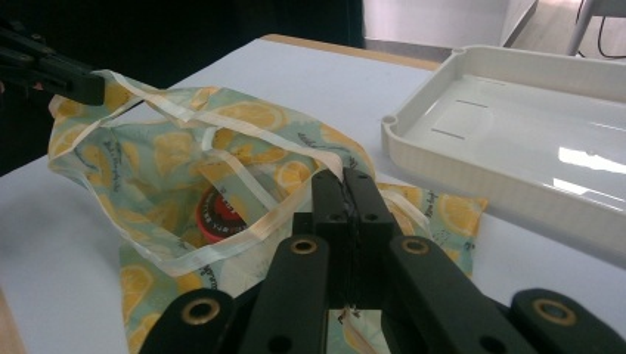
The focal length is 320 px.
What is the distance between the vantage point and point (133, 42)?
3.454 ft

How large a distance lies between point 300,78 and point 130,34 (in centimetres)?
86.2

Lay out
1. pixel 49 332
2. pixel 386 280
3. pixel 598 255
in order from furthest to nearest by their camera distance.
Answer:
pixel 49 332, pixel 598 255, pixel 386 280

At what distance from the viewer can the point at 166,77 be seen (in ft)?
3.868

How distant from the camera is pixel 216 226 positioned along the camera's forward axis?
0.651 ft

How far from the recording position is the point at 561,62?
33.8 cm

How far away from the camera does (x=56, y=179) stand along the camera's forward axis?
0.386 meters

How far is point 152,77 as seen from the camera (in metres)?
1.142

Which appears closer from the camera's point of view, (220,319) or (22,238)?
(220,319)

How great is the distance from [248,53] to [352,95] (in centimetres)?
25.0

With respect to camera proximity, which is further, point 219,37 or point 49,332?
point 219,37

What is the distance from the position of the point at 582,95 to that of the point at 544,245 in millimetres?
213

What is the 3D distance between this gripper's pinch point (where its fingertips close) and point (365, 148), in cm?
23.9

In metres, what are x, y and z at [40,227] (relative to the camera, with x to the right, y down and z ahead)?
(-0.281, 0.053, 0.330)

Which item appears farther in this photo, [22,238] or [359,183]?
[22,238]

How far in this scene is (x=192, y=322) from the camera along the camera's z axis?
52mm

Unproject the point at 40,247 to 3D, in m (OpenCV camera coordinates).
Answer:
(-0.265, 0.069, 0.311)

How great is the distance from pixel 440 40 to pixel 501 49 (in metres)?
1.415

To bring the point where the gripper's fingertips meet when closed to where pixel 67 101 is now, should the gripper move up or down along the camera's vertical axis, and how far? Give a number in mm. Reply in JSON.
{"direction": "up", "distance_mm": 64}

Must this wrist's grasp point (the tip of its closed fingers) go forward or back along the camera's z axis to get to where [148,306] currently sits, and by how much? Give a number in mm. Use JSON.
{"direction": "forward", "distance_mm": 111}

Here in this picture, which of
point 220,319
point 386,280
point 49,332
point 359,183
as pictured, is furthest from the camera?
point 49,332

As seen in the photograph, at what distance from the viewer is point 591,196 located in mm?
255

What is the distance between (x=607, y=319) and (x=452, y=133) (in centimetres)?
19.5

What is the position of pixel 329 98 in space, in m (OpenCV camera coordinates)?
(0.023, -0.104, 0.426)

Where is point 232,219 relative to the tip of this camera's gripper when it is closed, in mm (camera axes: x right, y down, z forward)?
(-59, 20, 88)

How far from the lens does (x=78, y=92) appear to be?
0.229 meters

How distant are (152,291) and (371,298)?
8.22 inches
